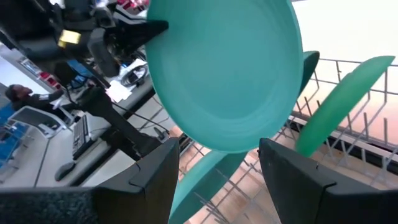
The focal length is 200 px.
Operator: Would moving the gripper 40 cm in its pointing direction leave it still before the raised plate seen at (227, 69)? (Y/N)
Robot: N
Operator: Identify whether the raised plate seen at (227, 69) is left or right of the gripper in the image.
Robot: right
